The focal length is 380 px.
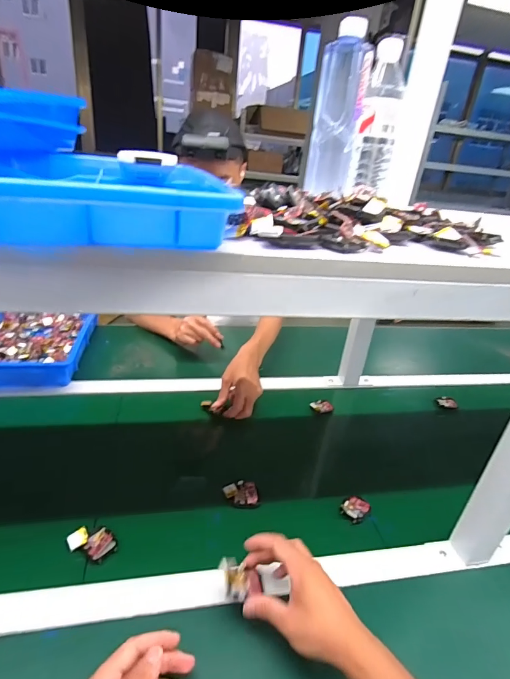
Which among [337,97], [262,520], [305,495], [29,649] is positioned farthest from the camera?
[305,495]

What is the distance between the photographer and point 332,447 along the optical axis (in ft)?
3.204

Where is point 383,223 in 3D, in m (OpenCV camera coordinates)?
(0.138, -0.125, 0.407)

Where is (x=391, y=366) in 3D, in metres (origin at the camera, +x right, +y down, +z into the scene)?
(0.527, 0.103, 1.462)

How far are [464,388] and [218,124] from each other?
0.798 meters

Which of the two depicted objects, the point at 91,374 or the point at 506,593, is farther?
the point at 91,374

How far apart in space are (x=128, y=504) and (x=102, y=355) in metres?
0.662

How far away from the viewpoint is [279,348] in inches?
36.79

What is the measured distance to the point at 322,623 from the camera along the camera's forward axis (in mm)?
372

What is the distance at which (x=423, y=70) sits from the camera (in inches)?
24.85

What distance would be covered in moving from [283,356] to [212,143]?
19.64 inches

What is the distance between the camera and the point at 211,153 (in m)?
0.801

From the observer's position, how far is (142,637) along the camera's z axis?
0.368 meters

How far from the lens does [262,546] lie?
1.429 ft

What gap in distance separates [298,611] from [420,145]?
723 millimetres

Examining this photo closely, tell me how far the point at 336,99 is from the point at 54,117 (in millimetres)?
356

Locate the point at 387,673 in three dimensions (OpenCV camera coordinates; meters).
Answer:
(0.120, 0.303, 0.344)

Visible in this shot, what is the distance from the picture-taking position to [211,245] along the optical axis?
302mm

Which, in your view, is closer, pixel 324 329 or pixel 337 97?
pixel 337 97

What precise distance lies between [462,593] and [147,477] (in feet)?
3.400

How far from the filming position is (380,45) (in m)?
0.538

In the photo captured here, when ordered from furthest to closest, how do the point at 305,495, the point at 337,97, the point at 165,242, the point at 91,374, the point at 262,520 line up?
the point at 305,495 > the point at 91,374 > the point at 262,520 > the point at 337,97 > the point at 165,242
